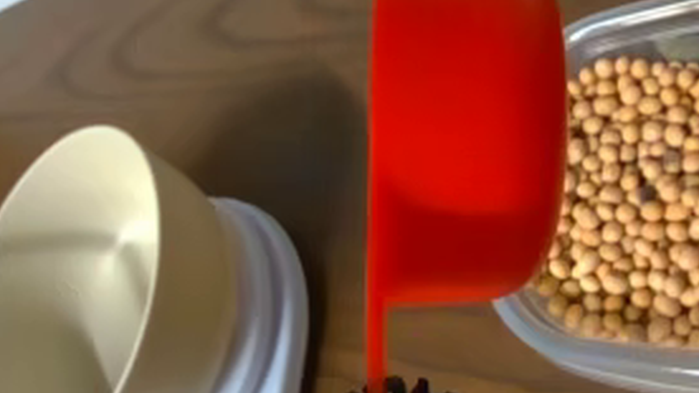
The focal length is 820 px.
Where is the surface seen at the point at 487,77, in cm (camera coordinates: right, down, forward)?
(1.6, -1.4, 9.4)

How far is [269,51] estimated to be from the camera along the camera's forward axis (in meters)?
0.500

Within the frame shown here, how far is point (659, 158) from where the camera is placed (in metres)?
0.257

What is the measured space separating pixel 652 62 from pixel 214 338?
0.693 ft

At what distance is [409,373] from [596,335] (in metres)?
0.129

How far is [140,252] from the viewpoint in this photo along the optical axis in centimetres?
44.2

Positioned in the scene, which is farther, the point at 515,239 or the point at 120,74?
the point at 120,74

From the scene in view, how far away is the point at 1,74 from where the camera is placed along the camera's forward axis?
0.761 m

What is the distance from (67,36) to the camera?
0.697 meters

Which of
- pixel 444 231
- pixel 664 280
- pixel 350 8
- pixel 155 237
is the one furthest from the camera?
pixel 350 8

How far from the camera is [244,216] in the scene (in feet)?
1.375

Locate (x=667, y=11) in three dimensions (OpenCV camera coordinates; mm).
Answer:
(99, -58, 252)

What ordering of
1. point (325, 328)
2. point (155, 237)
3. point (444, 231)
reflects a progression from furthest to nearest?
point (325, 328) > point (155, 237) > point (444, 231)

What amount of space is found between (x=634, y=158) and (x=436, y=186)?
188 mm

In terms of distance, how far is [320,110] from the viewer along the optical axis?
45.3cm

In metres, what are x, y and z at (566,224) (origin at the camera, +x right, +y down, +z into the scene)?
(0.071, 0.009, 0.267)

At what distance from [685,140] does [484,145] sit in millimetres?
185

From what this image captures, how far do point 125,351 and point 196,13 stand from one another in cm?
24.5

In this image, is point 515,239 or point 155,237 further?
point 155,237

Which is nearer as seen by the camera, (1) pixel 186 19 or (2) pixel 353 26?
(2) pixel 353 26

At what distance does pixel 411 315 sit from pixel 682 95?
0.160 m

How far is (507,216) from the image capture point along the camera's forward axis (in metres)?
0.095

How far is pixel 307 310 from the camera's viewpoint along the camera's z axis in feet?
1.302
